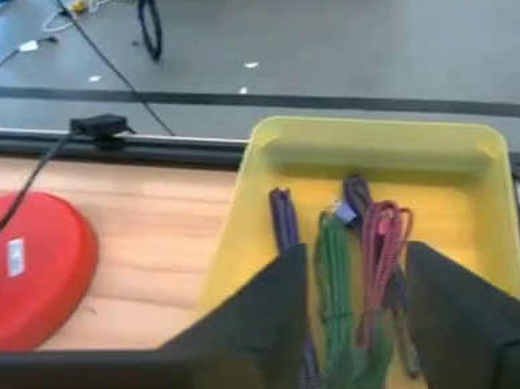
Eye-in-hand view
how far sideways is the shallow yellow plastic tray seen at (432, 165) from the tool tip Right: 8.3 cm.
tcp to the shallow yellow plastic tray along the approach axis, how far Roughly 24.0 cm.
